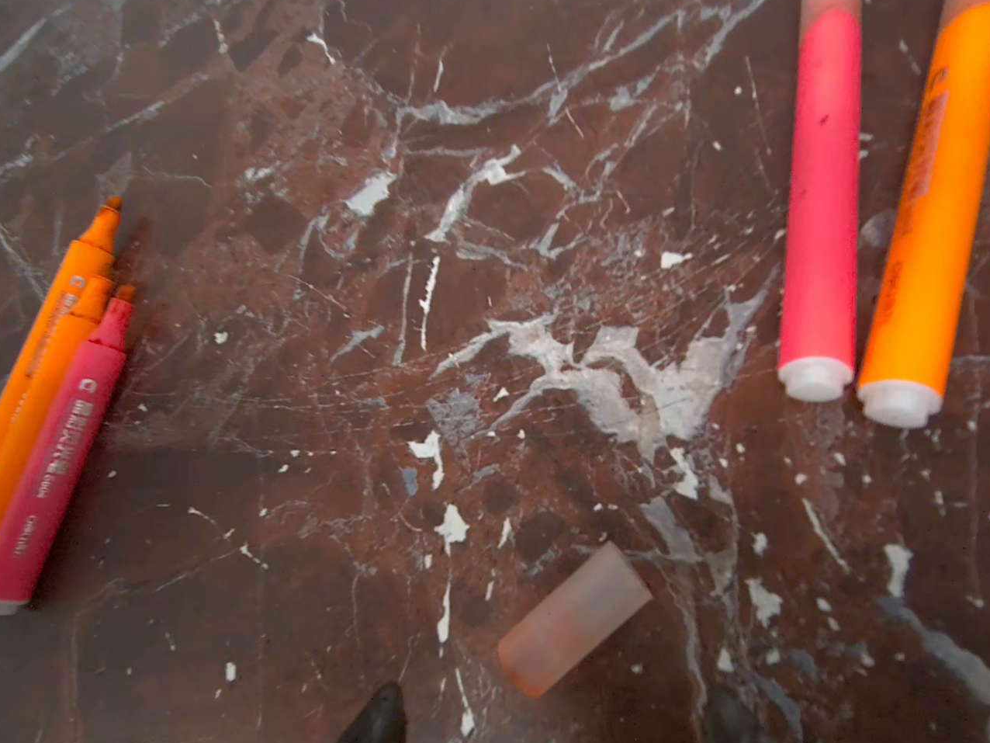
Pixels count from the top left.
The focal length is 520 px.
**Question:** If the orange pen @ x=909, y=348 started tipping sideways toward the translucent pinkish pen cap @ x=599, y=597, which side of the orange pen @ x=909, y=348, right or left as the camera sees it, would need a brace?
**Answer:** left

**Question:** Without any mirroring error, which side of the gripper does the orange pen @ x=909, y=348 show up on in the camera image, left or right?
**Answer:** right

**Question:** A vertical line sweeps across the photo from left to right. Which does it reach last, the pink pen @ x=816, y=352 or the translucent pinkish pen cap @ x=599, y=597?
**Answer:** the pink pen

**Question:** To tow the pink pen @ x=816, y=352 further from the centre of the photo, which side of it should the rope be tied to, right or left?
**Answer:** right

